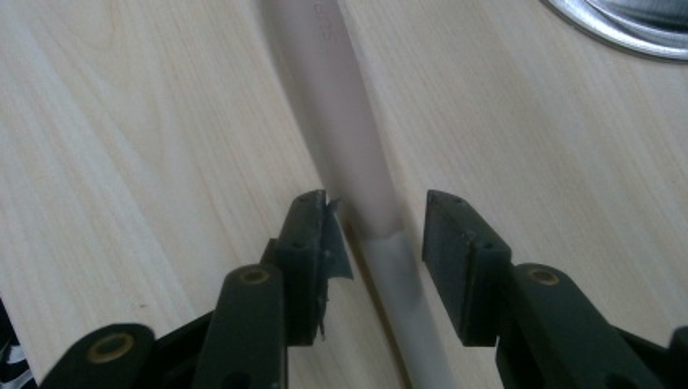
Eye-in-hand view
What's the depth of the pale wooden utensil handle at (369, 187) in this frame? Use mm. Just the number.

122

Give an estimate of the distance between point (682, 250) and the pale wooden utensil handle at (369, 187). Use mm. Just the number.

120

What is the true 3D distance from point (612, 46) to point (135, 52)? Use mm. Just the number.

179

How far does the camera sit from point (612, 46)? Use mm. Just the number.

135

Work out how far point (166, 195) is from the camera's viewpoint. Use mm. Just the number.

123

Determine the distance from point (166, 195) to point (96, 98). Use mm. Just the number.

43

How far does point (562, 196) sit from point (581, 273)? Use mm. Just the number.

29

